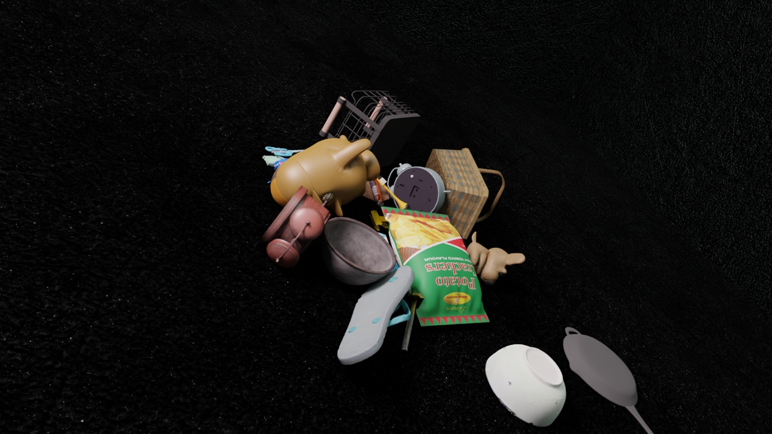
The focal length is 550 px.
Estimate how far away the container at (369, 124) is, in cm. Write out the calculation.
Edge pixels: (334, 104), (406, 143)
Real size across the line of sight ≈ 20.8 cm
Apparent size = √((406 − 334)² + (143 − 104)²) = 82 px
Depth = focal length × real size ÷ apparent size = 550 × 20.8 ÷ 82 = 139.5 cm
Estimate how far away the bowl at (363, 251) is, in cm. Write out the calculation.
Edge pixels: (322, 252), (393, 252)
Real size across the line of sight ≈ 12.9 cm
Apparent size = 393 − 322 = 71 px
Depth = focal length × real size ÷ apparent size = 550 × 12.9 ÷ 71 = 99.9 cm
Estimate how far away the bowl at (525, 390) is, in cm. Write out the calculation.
Edge pixels: (525, 345), (525, 422)
Real size across the line of sight ≈ 13.9 cm
Apparent size = 422 − 345 = 77 px
Depth = focal length × real size ÷ apparent size = 550 × 13.9 ÷ 77 = 99.3 cm
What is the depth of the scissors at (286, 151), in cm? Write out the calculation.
Edge pixels: (264, 147), (301, 151)
Real size across the line of sight ≈ 8.3 cm
Apparent size = √((301 − 264)² + (151 − 147)²) = 37 px
Depth = focal length × real size ÷ apparent size = 550 × 8.3 ÷ 37 = 123.4 cm
